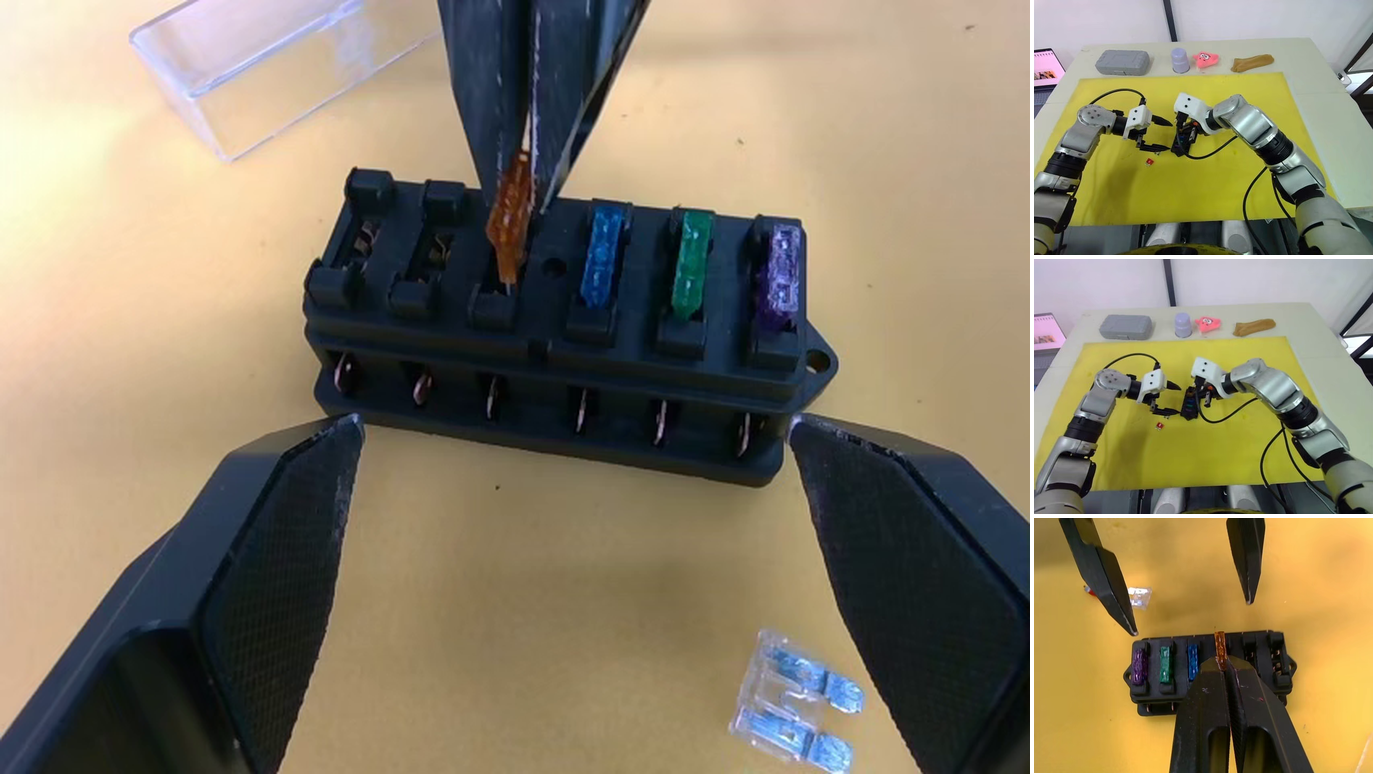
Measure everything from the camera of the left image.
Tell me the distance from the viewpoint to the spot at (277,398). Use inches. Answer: 5.7 in
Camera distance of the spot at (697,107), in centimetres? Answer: 17.5 cm
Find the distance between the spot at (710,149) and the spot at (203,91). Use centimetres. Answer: 13.2 cm
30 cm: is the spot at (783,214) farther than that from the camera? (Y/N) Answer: N
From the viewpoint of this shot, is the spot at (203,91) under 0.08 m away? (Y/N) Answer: N
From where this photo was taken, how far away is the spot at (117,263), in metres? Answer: 0.164 m
